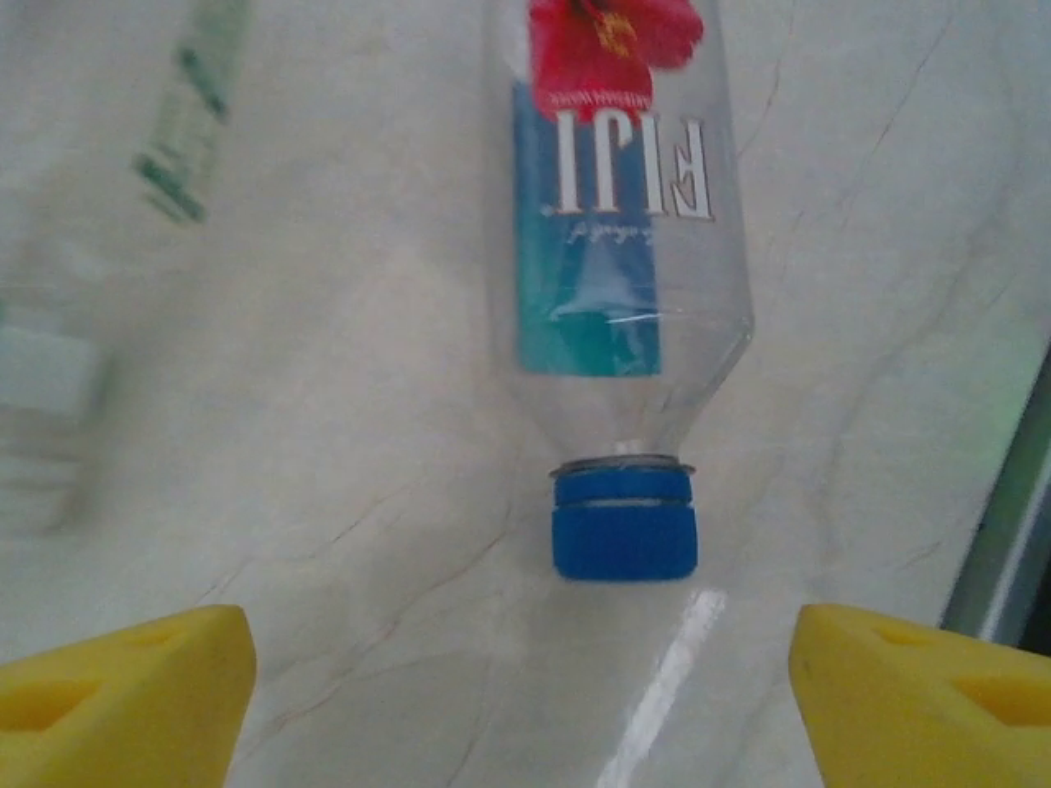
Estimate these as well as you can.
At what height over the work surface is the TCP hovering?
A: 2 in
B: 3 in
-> B
